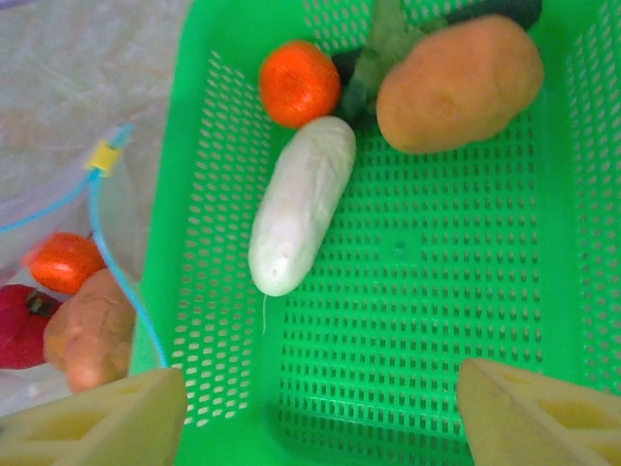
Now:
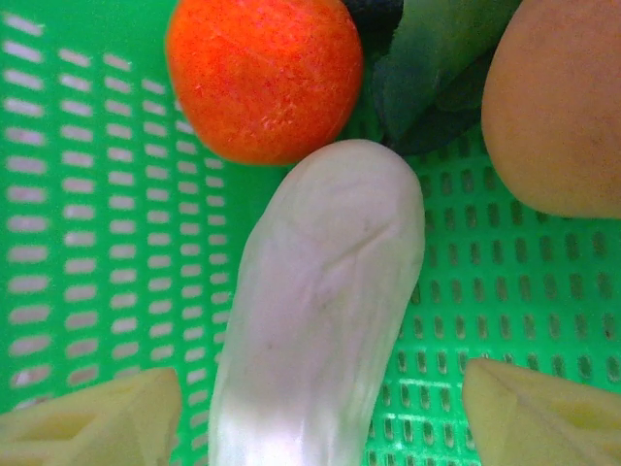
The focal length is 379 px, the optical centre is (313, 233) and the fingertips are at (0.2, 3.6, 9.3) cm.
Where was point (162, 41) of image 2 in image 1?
[257, 68]
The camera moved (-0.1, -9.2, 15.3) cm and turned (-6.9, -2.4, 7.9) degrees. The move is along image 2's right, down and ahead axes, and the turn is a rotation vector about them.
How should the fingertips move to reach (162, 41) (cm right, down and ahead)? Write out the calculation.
Same point in image 1: (257, 68)
Lens distortion: small
With the camera's turn undone = (257, 68) rotated by (6.9, 2.4, -7.9) degrees = (244, 21)
Disparity in x = 244 - 162 = 82 px
Pixels from centre = 244 - 313 = -69 px
Depth = (focal length * move right - pixels from centre * move ahead) / disparity = (379 * (-0.1) - (-69) * 15.3) / 82 = (-37.9 - (-1055.7)) / 82 = 1017.8 / 82 = 12.4 cm
Right of the camera = (x - centre x) * depth / focal length = (162 - 313) * 12.4 / 379 = -4.9 cm
Down from the camera = (y - centre y) * depth / focal length = (41 - 233) * 12.4 / 379 = -6.3 cm
From the fingertips = (right, down, depth) - fingertips = (-4.9, -6.3, 12.4) - (0.2, 3.6, 9.3) = (-5.1, -9.9, 3.1) cm
Between the fingers? no
